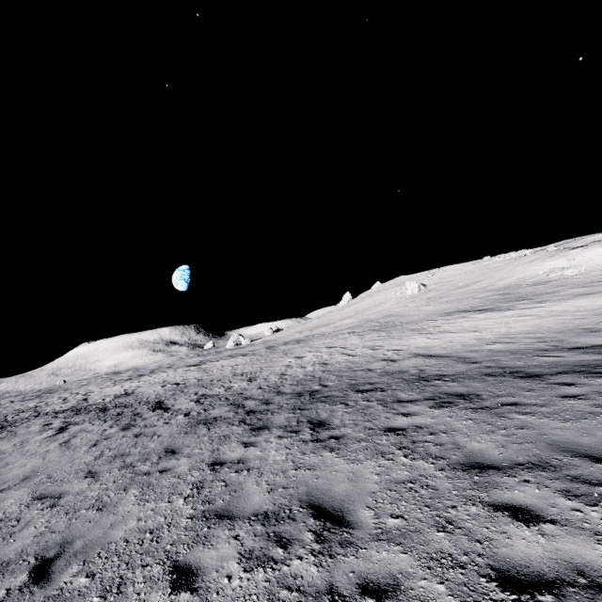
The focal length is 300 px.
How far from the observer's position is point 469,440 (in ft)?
18.6

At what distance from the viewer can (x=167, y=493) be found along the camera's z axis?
5.89 meters

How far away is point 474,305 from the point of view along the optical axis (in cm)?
2834

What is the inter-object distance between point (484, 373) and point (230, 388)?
1254cm

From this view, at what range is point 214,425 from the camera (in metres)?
10.1

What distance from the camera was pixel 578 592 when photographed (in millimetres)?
2596

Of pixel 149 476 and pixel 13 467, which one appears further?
pixel 13 467

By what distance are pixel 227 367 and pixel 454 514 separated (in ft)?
86.1

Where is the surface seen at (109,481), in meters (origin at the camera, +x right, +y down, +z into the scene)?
(-4.50, 4.24, 7.08)

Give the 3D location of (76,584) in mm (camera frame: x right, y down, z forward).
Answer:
(-2876, 3636, 3859)

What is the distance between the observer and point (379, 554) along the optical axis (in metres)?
3.41

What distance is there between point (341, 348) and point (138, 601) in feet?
68.1

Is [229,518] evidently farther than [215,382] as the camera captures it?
No

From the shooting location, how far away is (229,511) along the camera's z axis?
15.9 feet

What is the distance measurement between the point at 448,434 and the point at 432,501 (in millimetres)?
2323

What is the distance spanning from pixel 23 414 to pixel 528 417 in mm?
33788

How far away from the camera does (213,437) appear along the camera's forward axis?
884 cm

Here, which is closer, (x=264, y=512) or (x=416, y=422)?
(x=264, y=512)

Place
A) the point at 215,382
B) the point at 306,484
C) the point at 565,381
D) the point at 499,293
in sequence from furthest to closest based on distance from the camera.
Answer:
1. the point at 499,293
2. the point at 215,382
3. the point at 565,381
4. the point at 306,484

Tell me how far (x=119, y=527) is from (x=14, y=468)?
779cm

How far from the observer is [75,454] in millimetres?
9852

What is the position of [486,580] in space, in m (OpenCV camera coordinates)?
(1.76, 2.66, 2.86)

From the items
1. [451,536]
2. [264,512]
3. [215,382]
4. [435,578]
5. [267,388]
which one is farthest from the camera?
[215,382]
